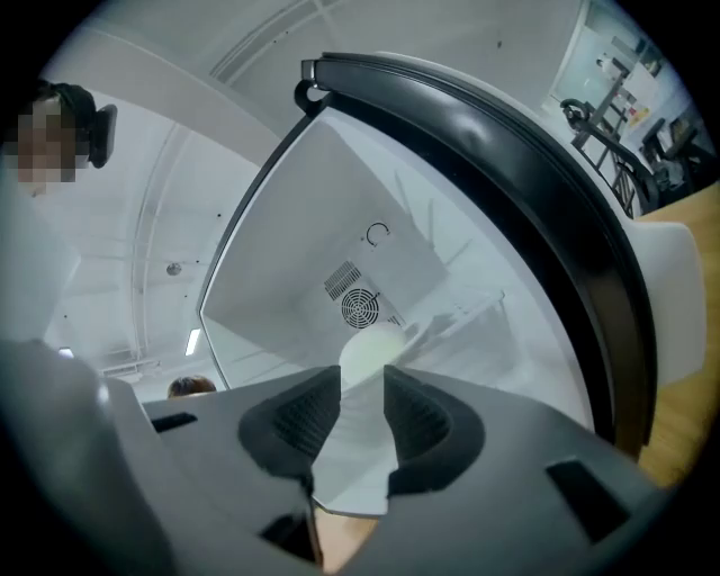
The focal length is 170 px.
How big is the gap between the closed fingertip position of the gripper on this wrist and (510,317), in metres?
0.143

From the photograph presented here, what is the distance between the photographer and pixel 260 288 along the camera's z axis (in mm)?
289

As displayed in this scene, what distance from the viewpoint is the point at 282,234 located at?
8.98 inches

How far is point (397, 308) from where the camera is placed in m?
0.302

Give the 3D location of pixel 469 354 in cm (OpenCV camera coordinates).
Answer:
(18.6, 11.6, 24.8)

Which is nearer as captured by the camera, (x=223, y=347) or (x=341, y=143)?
(x=341, y=143)

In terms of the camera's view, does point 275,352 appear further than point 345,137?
Yes

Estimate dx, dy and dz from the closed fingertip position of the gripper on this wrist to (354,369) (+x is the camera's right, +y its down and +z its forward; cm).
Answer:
(0.2, 3.2, 5.7)

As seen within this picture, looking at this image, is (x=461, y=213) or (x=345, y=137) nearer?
(x=461, y=213)

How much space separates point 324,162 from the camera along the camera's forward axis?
0.562 ft

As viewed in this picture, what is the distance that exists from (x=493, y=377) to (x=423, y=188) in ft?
0.998

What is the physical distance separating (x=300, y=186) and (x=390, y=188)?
4.20 inches

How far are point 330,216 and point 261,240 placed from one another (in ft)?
0.363

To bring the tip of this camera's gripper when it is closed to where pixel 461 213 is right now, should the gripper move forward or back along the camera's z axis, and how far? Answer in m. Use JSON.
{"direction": "back", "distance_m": 0.019}

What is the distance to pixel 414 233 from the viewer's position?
266mm

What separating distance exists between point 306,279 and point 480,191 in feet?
1.143

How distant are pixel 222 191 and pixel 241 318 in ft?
8.200

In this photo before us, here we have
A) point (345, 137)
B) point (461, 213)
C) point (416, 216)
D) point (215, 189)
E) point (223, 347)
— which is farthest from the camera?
point (215, 189)

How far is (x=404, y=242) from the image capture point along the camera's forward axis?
291 millimetres

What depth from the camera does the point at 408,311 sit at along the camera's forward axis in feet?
0.966

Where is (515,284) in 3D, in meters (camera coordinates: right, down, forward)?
(0.095, -0.001, 0.082)

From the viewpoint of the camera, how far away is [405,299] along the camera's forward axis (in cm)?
29.6

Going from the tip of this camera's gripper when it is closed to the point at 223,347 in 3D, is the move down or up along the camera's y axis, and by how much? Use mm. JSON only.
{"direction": "down", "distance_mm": 50}

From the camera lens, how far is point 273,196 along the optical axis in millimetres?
172

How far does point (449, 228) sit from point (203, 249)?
328.1 centimetres

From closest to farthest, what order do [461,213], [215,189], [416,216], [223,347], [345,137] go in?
[461,213], [345,137], [416,216], [223,347], [215,189]

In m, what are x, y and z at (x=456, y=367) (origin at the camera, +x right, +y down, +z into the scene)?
(0.168, 0.142, 0.258)
